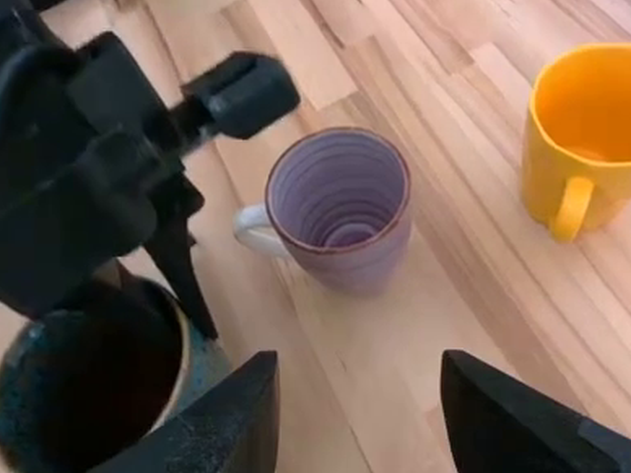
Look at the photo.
Question: Suppose the image were accidentally flipped left-to-right. On which side of centre would the orange mug at pixel (610, 121) then be, left or right?
Answer: left

Question: Scanning upward from the bottom edge of the image, which of the green mug at pixel (90, 387) or the orange mug at pixel (610, 121) do you hit last?
Answer: the orange mug

Question: Nudging the orange mug at pixel (610, 121) so it sits further from the image's vertical centre line means moving it which way, left or right?
Answer: right

Question: If a robot told to pick up whichever of the ribbed purple mug at pixel (329, 221) or the green mug at pixel (90, 387) is on the right grabbed the wrong one, which did it grab?
Answer: the green mug

Question: Moving from the ribbed purple mug at pixel (329, 221) to the green mug at pixel (90, 387), does the horizontal pixel coordinate increase?
Answer: no

